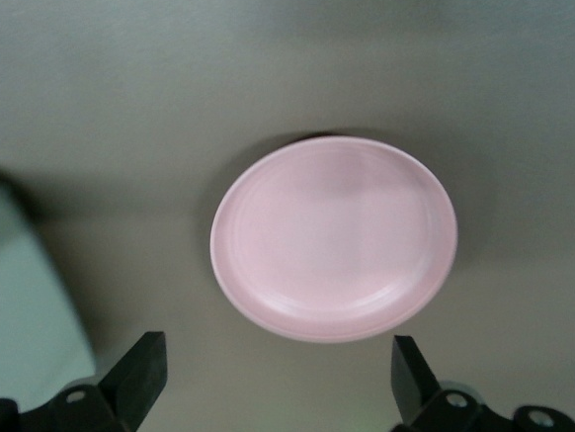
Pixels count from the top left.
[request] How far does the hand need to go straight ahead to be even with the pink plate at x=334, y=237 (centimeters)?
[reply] 16.2 centimeters forward.
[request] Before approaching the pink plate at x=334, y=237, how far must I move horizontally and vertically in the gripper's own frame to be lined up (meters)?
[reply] To center the pink plate at x=334, y=237 on the tool axis, the gripper moves 0.035 meters to the right and 0.026 meters up.
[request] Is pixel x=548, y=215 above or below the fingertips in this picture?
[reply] Pixel x=548, y=215 appears above the fingertips in the picture.
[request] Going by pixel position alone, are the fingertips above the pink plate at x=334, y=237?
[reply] No.
